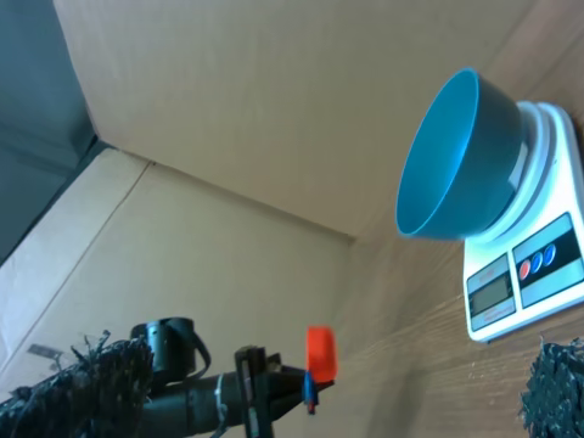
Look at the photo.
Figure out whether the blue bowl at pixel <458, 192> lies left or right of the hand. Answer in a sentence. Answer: With the gripper as reference, the blue bowl at pixel <458, 192> sits to the right.
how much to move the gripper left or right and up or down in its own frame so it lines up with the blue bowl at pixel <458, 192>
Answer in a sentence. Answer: To center the blue bowl at pixel <458, 192> on the tool axis, the gripper moves 8.8cm to the right and 4.0cm down.
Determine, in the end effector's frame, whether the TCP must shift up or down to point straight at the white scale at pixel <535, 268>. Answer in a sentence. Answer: To aim directly at the white scale at pixel <535, 268>, the end effector must shift, in its own frame, down.
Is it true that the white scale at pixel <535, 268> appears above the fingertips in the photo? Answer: Yes.
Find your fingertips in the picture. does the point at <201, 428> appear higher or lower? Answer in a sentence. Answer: The point at <201, 428> is lower in the picture.
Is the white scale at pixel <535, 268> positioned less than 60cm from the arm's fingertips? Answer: Yes.
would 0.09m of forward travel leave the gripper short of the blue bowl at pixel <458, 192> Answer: Yes.
